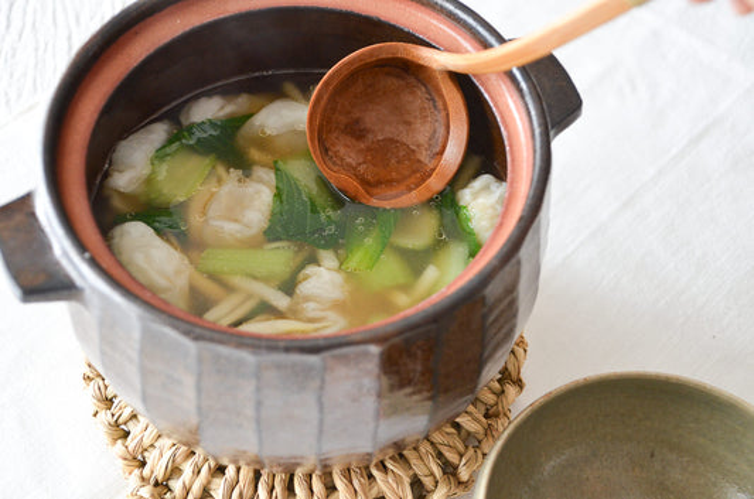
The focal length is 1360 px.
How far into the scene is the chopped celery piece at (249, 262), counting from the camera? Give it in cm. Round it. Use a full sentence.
The chopped celery piece at (249, 262) lies at roughly 59 cm from the camera.
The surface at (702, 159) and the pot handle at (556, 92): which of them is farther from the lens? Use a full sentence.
Of the surface at (702, 159) and the pot handle at (556, 92), the one with the larger depth is the surface at (702, 159).
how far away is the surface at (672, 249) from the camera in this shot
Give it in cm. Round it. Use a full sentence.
Looking through the camera, the surface at (672, 249) is about 67 cm away.
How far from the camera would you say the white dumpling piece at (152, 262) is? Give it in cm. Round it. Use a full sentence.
In this image, the depth of the white dumpling piece at (152, 262) is roughly 55 cm.
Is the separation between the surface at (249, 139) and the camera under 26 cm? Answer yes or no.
No
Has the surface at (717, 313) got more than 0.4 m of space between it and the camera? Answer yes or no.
Yes
